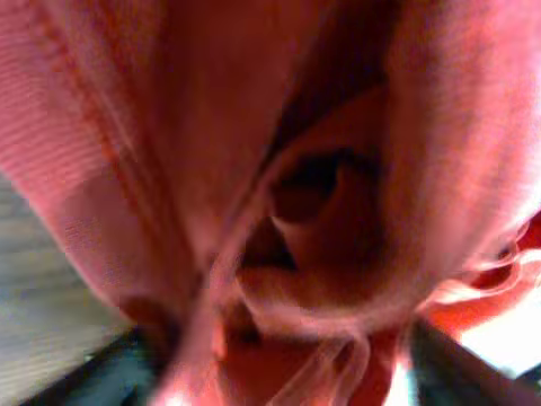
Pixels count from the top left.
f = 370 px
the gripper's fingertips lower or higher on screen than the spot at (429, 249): lower
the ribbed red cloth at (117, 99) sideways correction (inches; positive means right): -1.0
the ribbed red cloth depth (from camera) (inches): 2.2
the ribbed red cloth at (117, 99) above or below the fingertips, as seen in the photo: above
